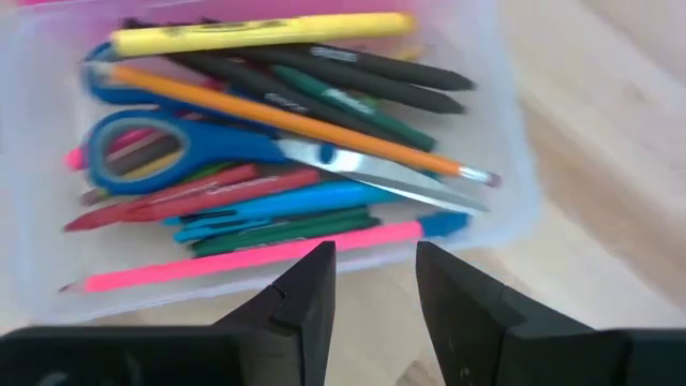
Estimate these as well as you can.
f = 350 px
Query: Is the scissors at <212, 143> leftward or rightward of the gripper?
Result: I'd say left.
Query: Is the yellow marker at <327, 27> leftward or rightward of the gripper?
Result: I'd say left.
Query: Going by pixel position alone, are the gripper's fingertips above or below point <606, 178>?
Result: The gripper's fingertips appear below point <606, 178> in the 2D image.
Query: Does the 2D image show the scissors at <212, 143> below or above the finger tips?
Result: In the 2D image, the scissors at <212, 143> is above the finger tips.
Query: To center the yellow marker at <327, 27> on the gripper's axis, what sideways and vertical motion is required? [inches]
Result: It's 0.7 inches left and 2.8 inches up in the gripper's frame.
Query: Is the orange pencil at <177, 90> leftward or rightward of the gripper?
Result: I'd say left.
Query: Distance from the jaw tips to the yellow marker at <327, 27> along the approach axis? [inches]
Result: 2.9 inches ahead.
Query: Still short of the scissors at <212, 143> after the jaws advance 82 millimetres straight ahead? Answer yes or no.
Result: No.
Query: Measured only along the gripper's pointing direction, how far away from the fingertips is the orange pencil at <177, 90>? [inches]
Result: 2.3 inches or so.
